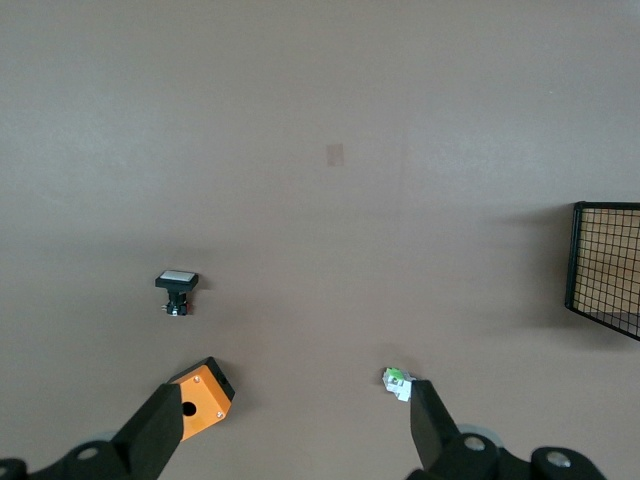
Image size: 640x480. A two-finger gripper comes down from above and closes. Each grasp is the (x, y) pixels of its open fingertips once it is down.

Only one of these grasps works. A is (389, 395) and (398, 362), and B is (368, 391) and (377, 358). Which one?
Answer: A

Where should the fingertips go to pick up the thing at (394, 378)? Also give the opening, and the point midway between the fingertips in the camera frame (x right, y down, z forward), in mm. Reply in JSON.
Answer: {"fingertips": [[378, 384], [411, 371]], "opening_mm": 54, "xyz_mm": [107, 200, 578]}

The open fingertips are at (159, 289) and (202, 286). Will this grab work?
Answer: Yes

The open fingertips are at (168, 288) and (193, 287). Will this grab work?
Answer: No

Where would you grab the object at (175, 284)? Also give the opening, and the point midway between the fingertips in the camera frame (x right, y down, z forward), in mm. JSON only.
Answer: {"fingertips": [[152, 283], [204, 293]], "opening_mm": 76, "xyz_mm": [-208, 64, 558]}

